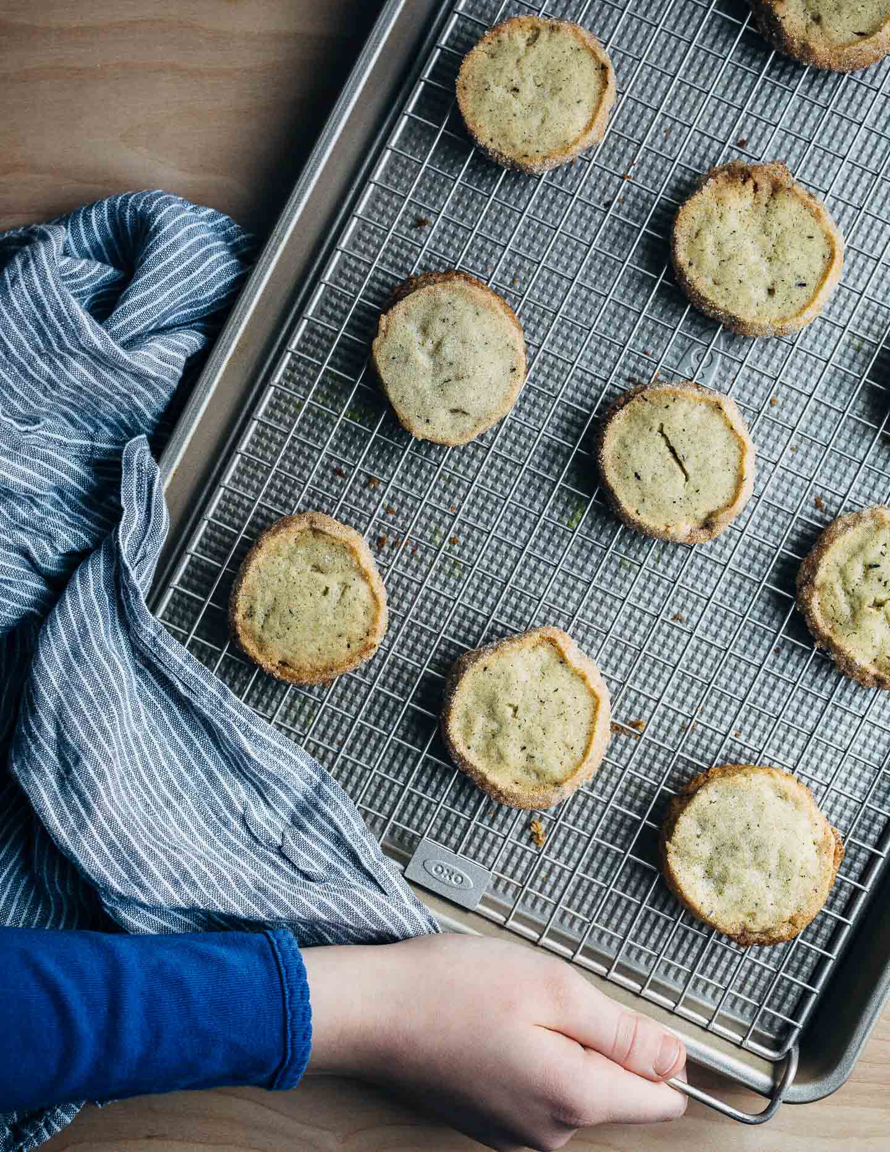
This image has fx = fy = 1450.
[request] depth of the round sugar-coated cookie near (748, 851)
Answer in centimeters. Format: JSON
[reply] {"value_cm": 56.1}
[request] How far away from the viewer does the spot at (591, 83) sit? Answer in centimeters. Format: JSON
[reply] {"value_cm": 56.1}
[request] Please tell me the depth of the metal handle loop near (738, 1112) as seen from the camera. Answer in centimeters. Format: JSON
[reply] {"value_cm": 55.1}
